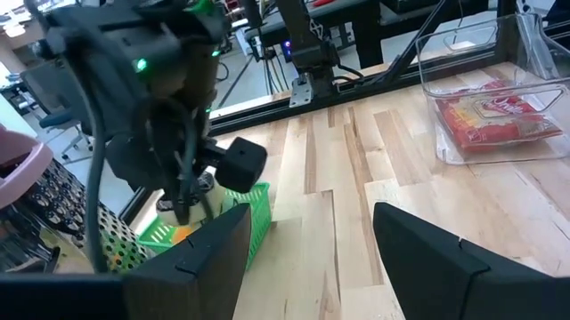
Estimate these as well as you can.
Along the viewing direction, how far away is point (313, 59)? Answer: From the viewpoint of this photo, point (313, 59) is 57.8 centimeters away.
Looking at this photo, what's the depth of point (428, 265)? Answer: From the lens, point (428, 265) is about 7.3 centimeters away.
Point (230, 289) is how far from the camera? Answer: Looking through the camera, point (230, 289) is about 8.1 centimeters away.
What's the as-the-crow-flies distance from point (329, 148) to point (112, 34)? Answer: Point (329, 148) and point (112, 34) are 38.2 centimeters apart.
